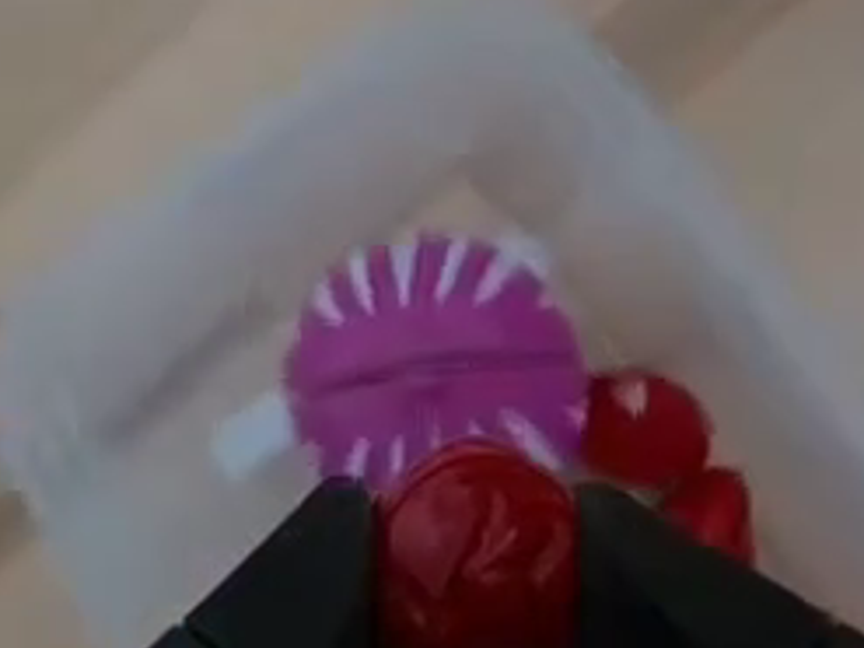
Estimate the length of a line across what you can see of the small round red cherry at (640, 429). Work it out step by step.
Actual size: about 2.4 cm
Edge pixels: (584, 421), (709, 439)
Size in the image = sqrt((709 - 584)^2 + (439 - 421)^2) = 126 px
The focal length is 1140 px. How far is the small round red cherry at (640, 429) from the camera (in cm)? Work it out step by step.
Distance = focal length * actual size / size in the image = 1140 * 2.4 / 126 = 21.7 cm
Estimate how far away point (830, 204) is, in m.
0.231
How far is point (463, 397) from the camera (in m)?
0.194
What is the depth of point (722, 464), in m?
0.226
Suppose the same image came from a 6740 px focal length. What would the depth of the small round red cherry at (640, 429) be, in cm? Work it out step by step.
Distance = focal length * actual size / size in the image = 6740 * 2.4 / 126 = 128.4 cm
